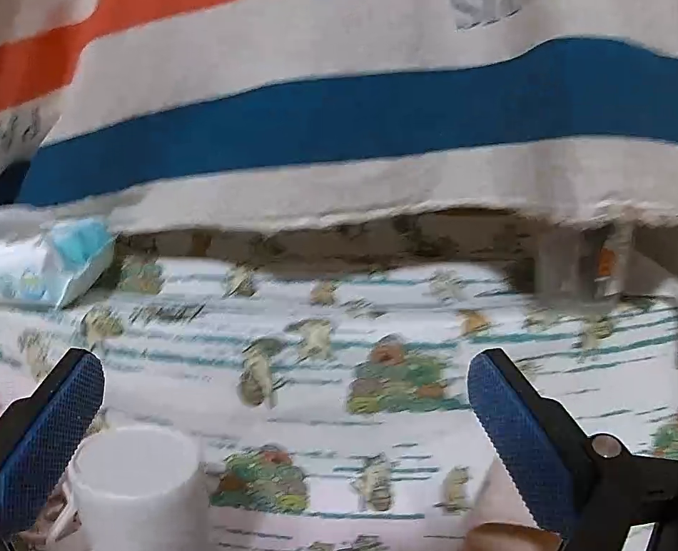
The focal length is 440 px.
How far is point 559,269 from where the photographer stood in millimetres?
314

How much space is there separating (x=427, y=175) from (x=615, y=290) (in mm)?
182

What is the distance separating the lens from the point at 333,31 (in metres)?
0.288

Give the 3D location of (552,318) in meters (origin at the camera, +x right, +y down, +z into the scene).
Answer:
(0.168, 0.037, 0.315)

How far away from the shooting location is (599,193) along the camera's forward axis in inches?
9.26

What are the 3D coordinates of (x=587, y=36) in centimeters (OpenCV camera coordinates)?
(16.3, -14.3, 21.5)

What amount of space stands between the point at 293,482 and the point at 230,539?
74 mm

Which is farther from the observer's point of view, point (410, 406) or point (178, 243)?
point (178, 243)

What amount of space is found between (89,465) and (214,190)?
23.4cm

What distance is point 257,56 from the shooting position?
0.983ft

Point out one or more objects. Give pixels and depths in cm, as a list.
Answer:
- white mug [141, 507]: 17.4 cm

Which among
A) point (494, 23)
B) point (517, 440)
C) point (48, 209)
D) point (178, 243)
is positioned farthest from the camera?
point (178, 243)

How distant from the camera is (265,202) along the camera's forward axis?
328 millimetres

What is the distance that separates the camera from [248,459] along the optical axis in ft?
1.087

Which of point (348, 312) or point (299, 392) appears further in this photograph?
point (348, 312)

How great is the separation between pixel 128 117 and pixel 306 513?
0.361m

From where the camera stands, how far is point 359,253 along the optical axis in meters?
0.450

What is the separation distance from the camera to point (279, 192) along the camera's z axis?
0.324 metres
